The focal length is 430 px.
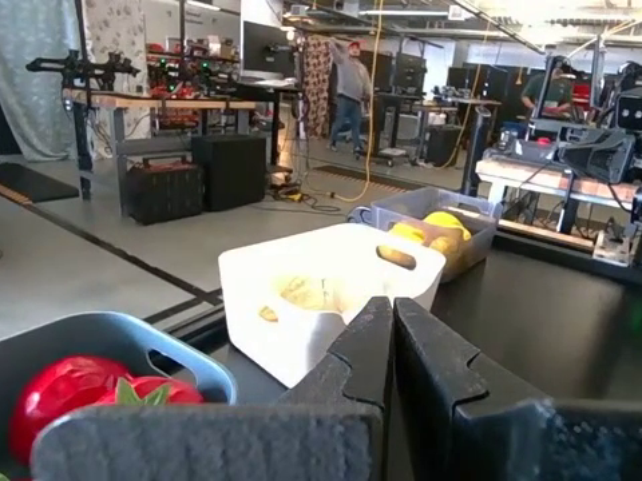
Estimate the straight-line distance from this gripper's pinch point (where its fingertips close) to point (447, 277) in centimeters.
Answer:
48.3

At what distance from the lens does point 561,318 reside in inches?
19.42

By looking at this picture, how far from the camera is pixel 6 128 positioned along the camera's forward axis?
4471 millimetres

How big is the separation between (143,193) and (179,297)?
49.02 inches

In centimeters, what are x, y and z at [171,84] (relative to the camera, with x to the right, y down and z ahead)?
(-131.7, -138.8, 396.7)

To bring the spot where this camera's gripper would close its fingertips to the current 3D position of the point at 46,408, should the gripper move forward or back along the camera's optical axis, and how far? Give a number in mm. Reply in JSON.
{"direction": "forward", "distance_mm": 139}

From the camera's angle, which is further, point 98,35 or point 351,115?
point 351,115

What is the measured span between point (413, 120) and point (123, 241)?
145.84 inches

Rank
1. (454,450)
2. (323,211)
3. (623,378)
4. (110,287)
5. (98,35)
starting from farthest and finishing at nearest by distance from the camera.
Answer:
(98,35) → (323,211) → (110,287) → (623,378) → (454,450)

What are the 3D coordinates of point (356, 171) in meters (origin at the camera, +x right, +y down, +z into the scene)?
(0.425, -0.806, 5.065)

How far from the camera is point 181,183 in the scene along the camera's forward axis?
11.197ft

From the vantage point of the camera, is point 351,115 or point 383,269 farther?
point 351,115

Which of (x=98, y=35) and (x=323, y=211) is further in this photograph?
(x=98, y=35)

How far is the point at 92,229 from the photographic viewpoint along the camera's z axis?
313.5 centimetres

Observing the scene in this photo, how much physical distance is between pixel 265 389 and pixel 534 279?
429 millimetres

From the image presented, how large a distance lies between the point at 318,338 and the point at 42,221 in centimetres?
349.3

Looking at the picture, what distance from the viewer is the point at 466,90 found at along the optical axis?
5.031m

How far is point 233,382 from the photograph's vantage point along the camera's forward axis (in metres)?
0.240

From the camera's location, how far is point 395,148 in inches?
211.30

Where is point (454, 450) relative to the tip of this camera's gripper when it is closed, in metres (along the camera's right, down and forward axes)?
(0.000, 0.010, -0.050)

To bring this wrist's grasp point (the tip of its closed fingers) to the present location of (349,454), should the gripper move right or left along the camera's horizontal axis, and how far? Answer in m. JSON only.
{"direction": "left", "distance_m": 0.017}

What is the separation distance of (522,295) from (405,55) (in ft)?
16.886

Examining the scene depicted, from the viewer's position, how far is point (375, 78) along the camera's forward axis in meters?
5.215

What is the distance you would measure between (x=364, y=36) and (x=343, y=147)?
4.567 ft

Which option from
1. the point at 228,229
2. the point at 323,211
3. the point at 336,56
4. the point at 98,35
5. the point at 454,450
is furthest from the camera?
the point at 336,56

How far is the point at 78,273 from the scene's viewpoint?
2.487m

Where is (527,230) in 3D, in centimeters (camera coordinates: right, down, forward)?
(38.5, -1.9, 77.7)
